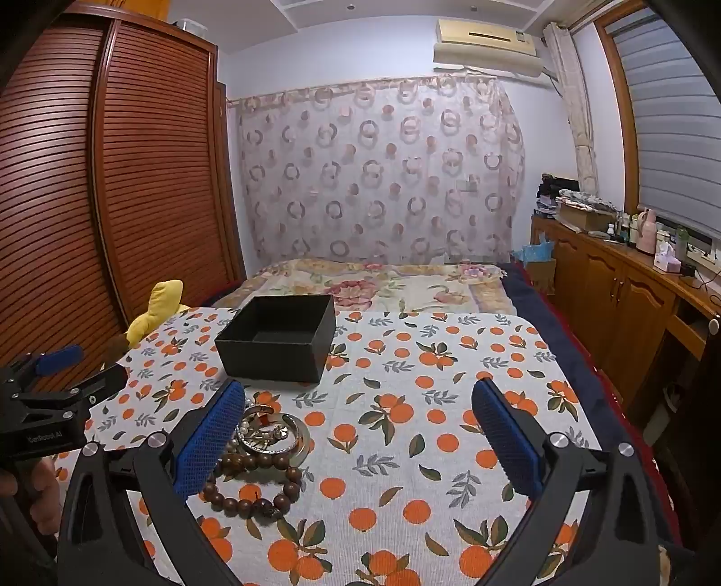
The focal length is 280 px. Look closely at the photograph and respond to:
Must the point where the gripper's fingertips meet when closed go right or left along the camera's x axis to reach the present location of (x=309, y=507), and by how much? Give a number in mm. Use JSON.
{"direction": "left", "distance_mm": 40}

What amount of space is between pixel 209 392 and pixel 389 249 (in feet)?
6.692

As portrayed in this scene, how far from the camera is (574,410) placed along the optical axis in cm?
22.2

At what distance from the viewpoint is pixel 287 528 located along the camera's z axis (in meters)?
0.157

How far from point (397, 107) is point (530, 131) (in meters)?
1.093

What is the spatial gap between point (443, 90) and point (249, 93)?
5.285ft

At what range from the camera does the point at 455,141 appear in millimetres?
1755

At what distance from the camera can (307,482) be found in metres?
0.198

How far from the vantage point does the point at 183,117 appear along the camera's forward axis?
2.788ft

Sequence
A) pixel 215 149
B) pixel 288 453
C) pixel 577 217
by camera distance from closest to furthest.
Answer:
pixel 288 453 < pixel 215 149 < pixel 577 217

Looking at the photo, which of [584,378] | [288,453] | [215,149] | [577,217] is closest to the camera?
[288,453]

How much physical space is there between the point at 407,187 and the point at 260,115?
1.391 metres

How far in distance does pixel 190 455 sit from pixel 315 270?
148.6 cm

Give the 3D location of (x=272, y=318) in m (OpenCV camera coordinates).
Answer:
(-0.135, 0.022, 0.422)

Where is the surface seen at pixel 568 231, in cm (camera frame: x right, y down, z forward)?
(136.1, -47.4, 137.3)

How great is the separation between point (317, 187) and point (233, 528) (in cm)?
222.8

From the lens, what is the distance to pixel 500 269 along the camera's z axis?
138.0cm

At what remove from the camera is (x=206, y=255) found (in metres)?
1.185

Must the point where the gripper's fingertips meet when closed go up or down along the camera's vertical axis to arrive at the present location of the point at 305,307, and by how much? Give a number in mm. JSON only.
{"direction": "up", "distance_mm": 33}

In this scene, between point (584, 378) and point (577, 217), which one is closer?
point (584, 378)

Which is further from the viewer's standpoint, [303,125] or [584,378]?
[303,125]

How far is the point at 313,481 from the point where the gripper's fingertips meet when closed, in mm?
139

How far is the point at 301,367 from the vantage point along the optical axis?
306 millimetres

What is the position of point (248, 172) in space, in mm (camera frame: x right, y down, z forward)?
(-950, -1136, 2060)

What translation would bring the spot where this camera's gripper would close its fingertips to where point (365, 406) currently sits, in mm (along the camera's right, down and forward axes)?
(6, 71, 150)

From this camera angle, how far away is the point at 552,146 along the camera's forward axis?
5.169 feet

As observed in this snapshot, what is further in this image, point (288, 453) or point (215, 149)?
point (215, 149)
